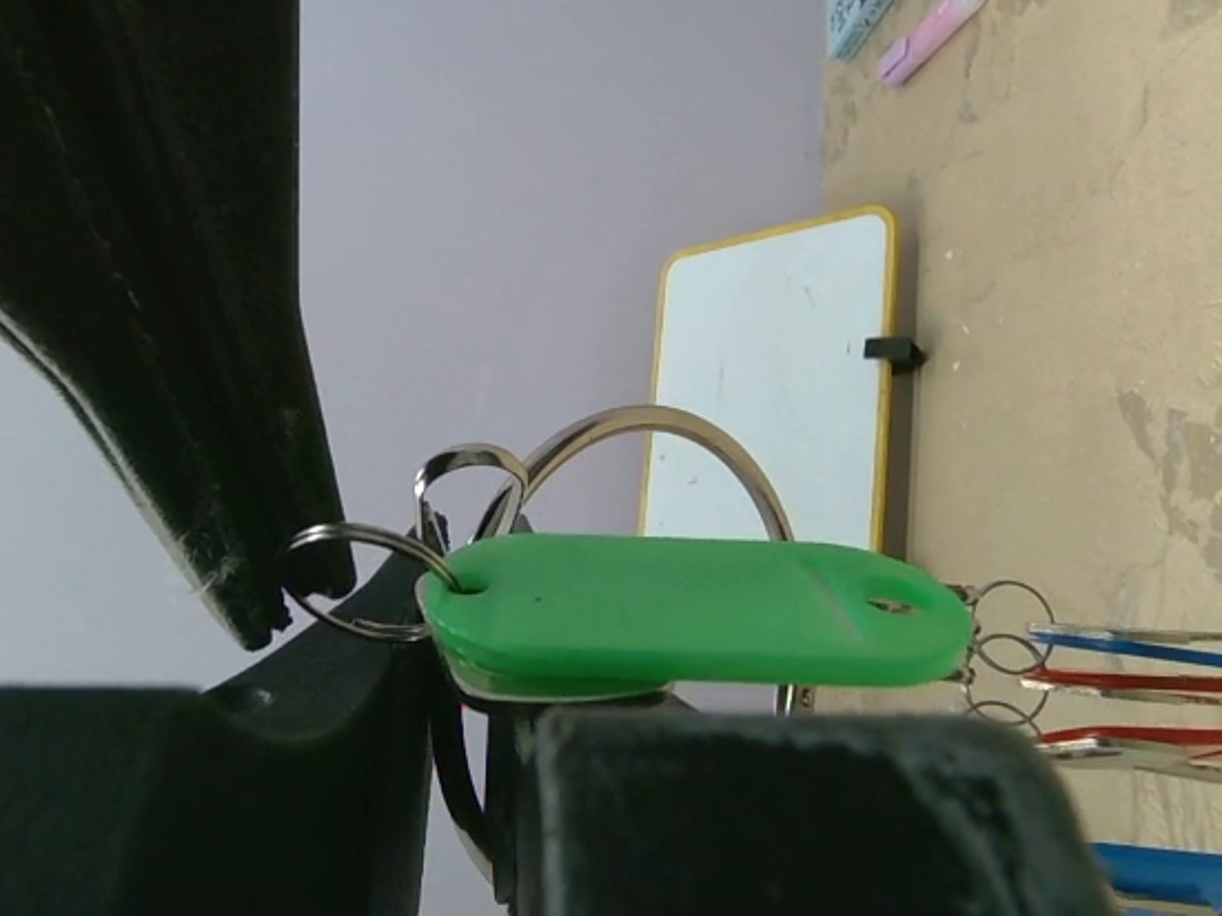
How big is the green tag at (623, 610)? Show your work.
Physical span ≈ 5.2 cm
Opposite edges: (421, 605), (969, 620)
Span in the image = sqrt((969 - 421)^2 + (620 - 605)^2) = 548 px
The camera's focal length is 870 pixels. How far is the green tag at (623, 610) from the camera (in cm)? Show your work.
Distance = focal length * physical span / span in the image = 870 * 5.2 / 548 = 8.3 cm
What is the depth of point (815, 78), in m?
0.811
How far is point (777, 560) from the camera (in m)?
0.087
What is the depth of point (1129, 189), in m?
0.369
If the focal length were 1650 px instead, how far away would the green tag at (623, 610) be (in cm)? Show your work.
Distance = focal length * physical span / span in the image = 1650 * 5.2 / 548 = 15.7 cm
